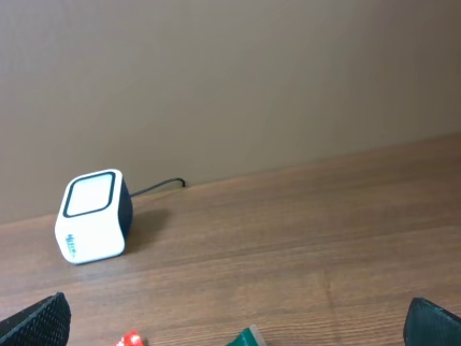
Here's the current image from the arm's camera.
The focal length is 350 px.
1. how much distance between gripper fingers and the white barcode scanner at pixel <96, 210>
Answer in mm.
About 423 mm.
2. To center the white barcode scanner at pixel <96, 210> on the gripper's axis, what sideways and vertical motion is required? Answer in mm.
194 mm to the left / 155 mm down.
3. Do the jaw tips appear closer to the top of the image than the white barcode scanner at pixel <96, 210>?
No.
